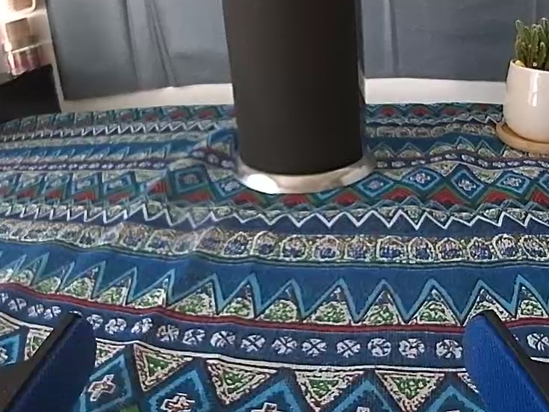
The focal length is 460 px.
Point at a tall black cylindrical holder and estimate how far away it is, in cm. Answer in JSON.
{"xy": [298, 68], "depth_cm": 31.3}
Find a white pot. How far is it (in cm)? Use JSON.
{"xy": [542, 90], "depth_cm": 35.0}
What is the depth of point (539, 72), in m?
0.35
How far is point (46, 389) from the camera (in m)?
0.08
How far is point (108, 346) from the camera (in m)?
0.21
